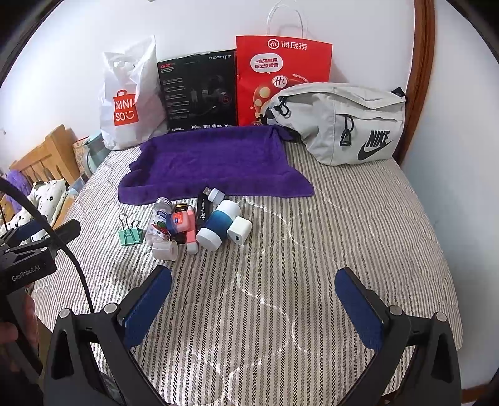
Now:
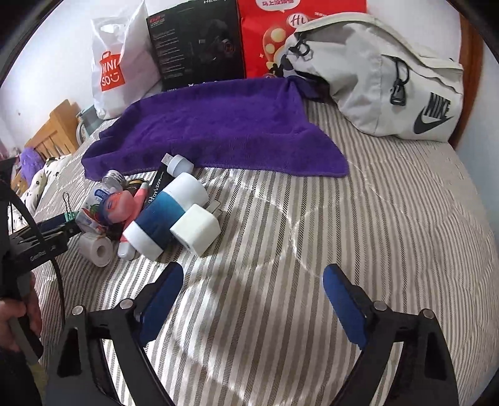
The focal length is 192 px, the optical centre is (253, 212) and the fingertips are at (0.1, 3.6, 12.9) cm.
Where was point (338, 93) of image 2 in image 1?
[306, 138]
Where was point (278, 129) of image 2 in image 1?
[268, 169]
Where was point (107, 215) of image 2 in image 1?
[174, 227]
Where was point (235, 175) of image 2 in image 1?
[250, 200]
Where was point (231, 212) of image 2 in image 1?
[253, 220]
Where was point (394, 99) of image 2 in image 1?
[343, 142]
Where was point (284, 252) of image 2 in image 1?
[285, 237]
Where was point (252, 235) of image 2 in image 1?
[267, 231]
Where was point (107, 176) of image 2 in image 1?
[159, 202]
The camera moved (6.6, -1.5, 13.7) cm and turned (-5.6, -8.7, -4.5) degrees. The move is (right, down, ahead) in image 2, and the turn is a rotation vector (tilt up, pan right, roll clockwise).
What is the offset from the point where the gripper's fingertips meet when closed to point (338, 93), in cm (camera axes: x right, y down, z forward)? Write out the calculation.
Match in image 1: (306, 138)
Lens distortion: too large to triangulate
Depth by eye ≈ 22.7 cm
Right of the camera ≈ 12.7 cm
Down from the camera ≈ -17.8 cm
Offset = (right, down, depth) - fingertips = (12.7, -17.8, 22.7) - (0.1, 3.6, 12.9) = (12.6, -21.4, 9.8) cm
Would the fingertips close on that exact spot? no
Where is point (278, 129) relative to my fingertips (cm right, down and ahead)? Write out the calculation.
Match in image 1: (268, 169)
Lens distortion: small
Without the rotation = (268, 169) rotated by (5.6, 8.7, 4.5) degrees = (303, 150)
Shift in x = 303 - 278 = 25 px
Pixels from centre = 303 - 253 = 50 px
Depth = (focal length · move right - pixels from centre · move ahead) / shift = (192 · 6.6 - 50 · 13.7) / 25 = (1267.2 - 685) / 25 = 582.2 / 25 = 23.3 cm
Right of the camera ≈ 3.3 cm
Down from the camera ≈ -10.9 cm
Offset = (right, down, depth) - fingertips = (3.3, -10.9, 23.3) - (0.1, 3.6, 12.9) = (3.2, -14.5, 10.4) cm
Would the fingertips close on that exact spot? no
